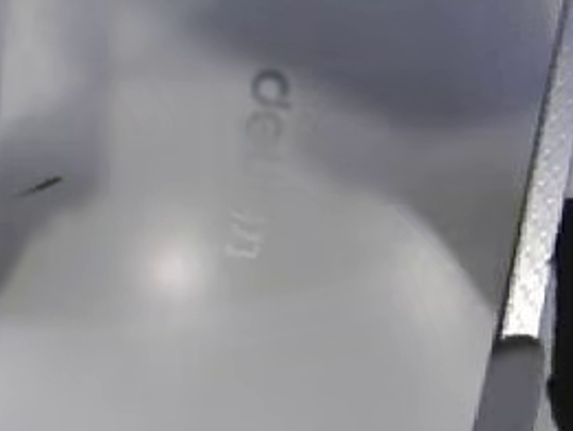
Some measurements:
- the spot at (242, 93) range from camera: 124 mm
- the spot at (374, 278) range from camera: 137 mm
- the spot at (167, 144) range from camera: 127 mm
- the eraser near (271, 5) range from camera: 120 mm
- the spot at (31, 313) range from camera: 137 mm
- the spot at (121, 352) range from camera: 140 mm
